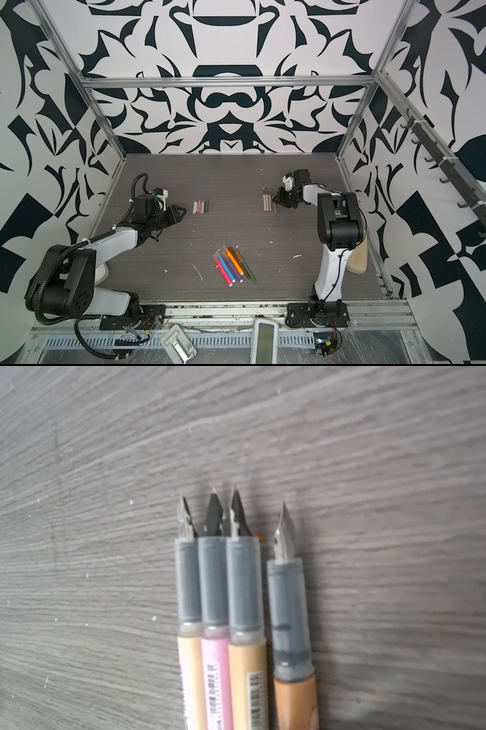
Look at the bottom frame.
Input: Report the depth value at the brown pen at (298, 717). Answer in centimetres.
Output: It's about 9.2 cm away.
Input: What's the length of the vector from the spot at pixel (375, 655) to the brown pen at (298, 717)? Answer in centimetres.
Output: That's roughly 2.8 cm.
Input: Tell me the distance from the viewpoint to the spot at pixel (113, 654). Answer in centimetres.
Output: Roughly 16.7 cm.
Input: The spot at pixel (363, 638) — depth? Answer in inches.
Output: Looks like 3.4 in.
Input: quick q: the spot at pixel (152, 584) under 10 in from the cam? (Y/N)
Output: Y
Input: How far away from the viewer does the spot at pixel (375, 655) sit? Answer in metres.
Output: It's about 0.085 m away.
